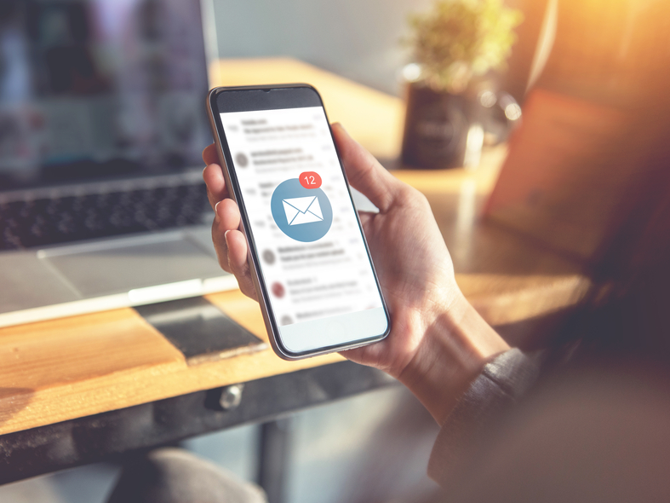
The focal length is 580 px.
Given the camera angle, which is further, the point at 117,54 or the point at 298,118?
the point at 117,54

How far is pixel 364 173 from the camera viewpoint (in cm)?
41

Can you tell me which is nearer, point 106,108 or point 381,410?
point 106,108

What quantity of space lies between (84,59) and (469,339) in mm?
452

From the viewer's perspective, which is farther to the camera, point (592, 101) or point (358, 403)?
point (358, 403)

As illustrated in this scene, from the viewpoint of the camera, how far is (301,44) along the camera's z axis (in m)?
1.47

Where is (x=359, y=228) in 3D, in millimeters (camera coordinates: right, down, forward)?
(16, -15, 380)

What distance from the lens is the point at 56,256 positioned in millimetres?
428

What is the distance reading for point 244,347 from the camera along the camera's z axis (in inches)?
13.9

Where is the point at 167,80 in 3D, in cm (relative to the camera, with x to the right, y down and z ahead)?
(-18, -18, 59)

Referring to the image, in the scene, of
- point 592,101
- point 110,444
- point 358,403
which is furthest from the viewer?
point 358,403

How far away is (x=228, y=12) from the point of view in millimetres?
1335

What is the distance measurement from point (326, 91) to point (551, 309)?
73 cm

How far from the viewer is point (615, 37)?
1.53 ft

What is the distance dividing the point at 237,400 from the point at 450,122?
0.43 metres

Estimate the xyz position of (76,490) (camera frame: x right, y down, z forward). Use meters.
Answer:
(-0.39, 0.36, 0.86)

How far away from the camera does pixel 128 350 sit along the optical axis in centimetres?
34

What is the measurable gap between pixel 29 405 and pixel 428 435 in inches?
10.0

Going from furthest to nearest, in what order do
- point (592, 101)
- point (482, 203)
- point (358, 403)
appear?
point (358, 403)
point (482, 203)
point (592, 101)

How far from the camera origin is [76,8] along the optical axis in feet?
1.80

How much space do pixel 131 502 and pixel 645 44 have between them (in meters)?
0.54

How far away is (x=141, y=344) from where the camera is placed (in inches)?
13.6

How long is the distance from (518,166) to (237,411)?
36 centimetres
